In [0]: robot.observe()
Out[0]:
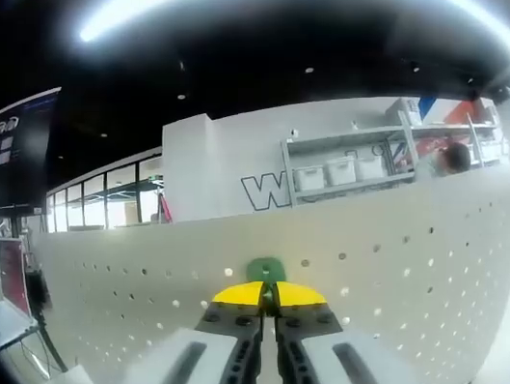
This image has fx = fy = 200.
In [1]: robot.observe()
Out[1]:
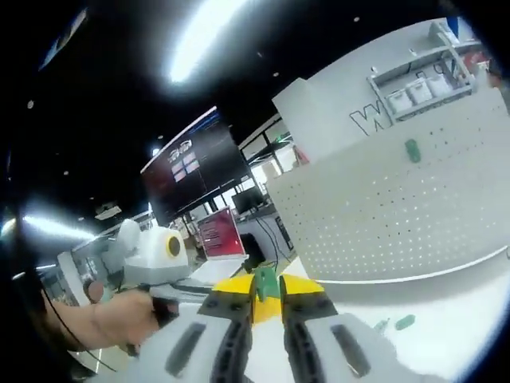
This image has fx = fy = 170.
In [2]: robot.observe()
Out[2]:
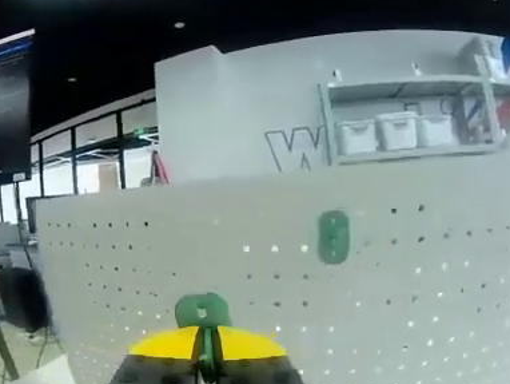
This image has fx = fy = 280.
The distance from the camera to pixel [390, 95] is two thousand two hundred thirty-three millimetres.
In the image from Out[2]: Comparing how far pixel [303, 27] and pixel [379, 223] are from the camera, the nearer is pixel [379, 223].
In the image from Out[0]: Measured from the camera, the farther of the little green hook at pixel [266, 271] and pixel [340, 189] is pixel [340, 189].
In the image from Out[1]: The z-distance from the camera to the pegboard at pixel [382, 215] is two hundred ninety-six millimetres.
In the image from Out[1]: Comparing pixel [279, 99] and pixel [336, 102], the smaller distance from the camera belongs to pixel [336, 102].
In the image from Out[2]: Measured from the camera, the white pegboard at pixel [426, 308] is two hundred six millimetres away.
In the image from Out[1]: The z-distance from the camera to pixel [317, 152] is two thousand six hundred ninety-nine millimetres.
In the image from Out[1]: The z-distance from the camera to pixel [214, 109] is six hundred twenty-five millimetres.
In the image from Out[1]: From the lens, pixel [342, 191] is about three hundred forty-five millimetres away.
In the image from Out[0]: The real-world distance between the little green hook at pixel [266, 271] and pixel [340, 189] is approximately one thousand nine hundred fifty-three millimetres.
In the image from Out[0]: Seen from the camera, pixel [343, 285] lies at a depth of one hundred eighteen millimetres.
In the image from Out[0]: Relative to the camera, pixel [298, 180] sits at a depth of one thousand nine hundred seventy-seven millimetres.
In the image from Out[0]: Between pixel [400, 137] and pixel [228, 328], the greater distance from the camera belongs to pixel [400, 137].
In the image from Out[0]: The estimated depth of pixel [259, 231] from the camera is one hundred thirty millimetres.
